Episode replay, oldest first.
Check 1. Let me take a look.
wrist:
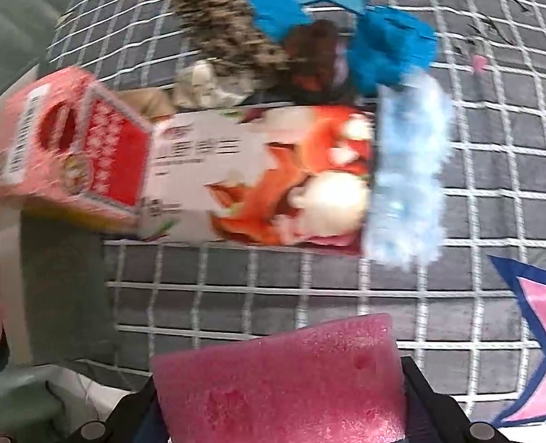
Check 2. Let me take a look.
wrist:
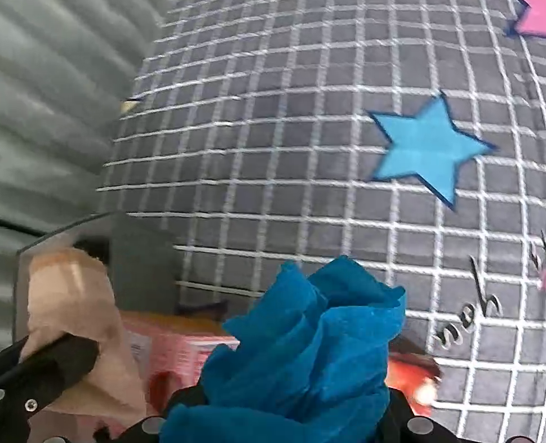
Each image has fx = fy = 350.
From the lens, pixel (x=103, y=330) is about 12 cm away.
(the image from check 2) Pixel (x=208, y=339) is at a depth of 21 cm.
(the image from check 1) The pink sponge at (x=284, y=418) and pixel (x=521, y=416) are 23 cm apart.
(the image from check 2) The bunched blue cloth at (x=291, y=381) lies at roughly 8 cm from the camera.
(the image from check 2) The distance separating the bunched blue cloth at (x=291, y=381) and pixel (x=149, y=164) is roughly 41 cm.
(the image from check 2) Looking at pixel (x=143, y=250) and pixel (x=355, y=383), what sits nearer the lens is pixel (x=355, y=383).
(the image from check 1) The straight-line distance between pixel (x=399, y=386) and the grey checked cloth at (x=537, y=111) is 29 cm.
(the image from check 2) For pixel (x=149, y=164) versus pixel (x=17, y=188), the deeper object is pixel (x=17, y=188).
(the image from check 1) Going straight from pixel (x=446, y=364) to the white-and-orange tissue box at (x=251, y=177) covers 19 cm.
